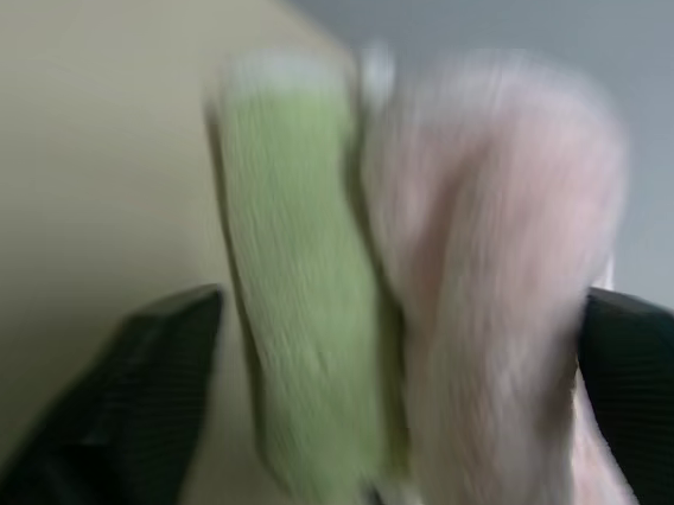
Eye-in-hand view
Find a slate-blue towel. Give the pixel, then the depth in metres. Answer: not in view
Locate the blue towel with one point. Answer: not in the image
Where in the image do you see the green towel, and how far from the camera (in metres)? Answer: 298,280, 0.12 metres
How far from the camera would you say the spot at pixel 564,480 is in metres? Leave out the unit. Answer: 0.08
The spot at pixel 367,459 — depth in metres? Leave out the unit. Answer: 0.12
